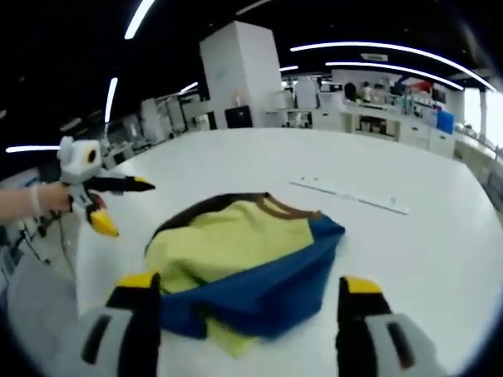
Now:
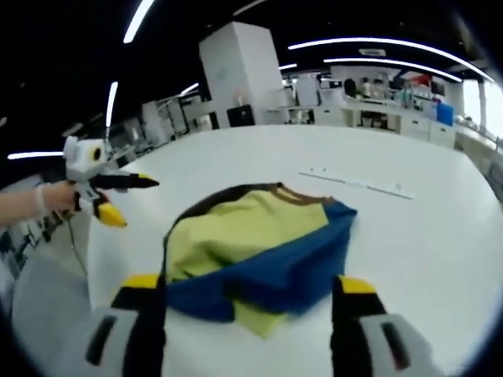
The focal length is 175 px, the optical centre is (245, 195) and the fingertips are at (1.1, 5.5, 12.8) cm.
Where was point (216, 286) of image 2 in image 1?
[191, 304]
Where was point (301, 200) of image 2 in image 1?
[287, 214]
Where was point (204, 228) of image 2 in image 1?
[183, 243]
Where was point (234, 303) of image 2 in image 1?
[206, 322]
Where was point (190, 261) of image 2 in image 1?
[166, 278]
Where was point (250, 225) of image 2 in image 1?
[232, 240]
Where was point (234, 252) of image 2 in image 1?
[209, 271]
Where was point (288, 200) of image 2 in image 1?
[273, 213]
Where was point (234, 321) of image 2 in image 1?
[207, 340]
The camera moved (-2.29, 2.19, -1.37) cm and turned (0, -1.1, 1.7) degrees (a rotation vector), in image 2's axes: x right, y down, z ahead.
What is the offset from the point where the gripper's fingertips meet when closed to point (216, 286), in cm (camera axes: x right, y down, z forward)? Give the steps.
Match in image 1: (191, 304)
Lens distortion: too large to triangulate
Depth ≈ 15.9 cm
Right of the camera ≈ -3.0 cm
Down from the camera ≈ 9.1 cm
From the fingertips = (right, down, depth) − fingertips = (-3.0, 9.1, 15.9) − (1.1, 5.5, 12.8) = (-4.1, 3.6, 3.1) cm
Between the fingers? no
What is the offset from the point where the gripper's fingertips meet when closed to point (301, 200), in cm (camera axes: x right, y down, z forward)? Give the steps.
Match in image 1: (287, 214)
Lens distortion: small
Corrected for the turn = (287, 214) rotated by (0, 1.1, -1.7) degrees = (291, 213)
Parallax in y = 213 − 200 = 13 px
Pixels from centre = 213 − 195 = 18 px
Depth = (focal length × move down − pixels from centre × move ahead) ÷ parallax = (175 × 2.19 − 18 × (-1.37)) ÷ 13 = (383.25 − (-24.66)) ÷ 13 = 407.91 ÷ 13 = 31.4 cm
Right of the camera ≈ 10.3 cm
Down from the camera ≈ 0.9 cm
From the fingertips = (right, down, depth) − fingertips = (10.3, 0.9, 31.4) − (1.1, 5.5, 12.8) = (9.2, -4.6, 18.6) cm
Between the fingers? no
